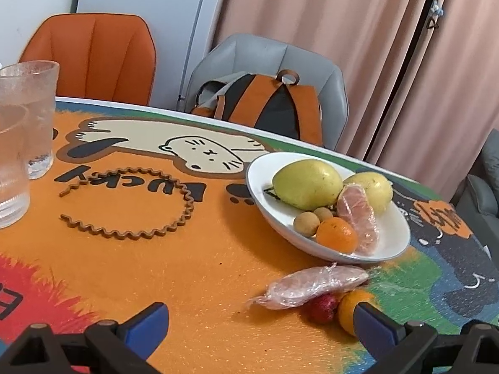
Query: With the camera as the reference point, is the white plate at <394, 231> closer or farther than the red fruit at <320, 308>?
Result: Farther.
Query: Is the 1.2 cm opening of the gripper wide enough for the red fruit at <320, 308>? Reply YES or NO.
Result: NO.
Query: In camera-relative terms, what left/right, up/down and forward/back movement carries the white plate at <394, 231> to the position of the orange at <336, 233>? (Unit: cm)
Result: Left: 9.1 cm, then down: 0.2 cm, then back: 6.1 cm.
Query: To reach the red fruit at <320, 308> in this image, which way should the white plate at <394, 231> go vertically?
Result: Down.
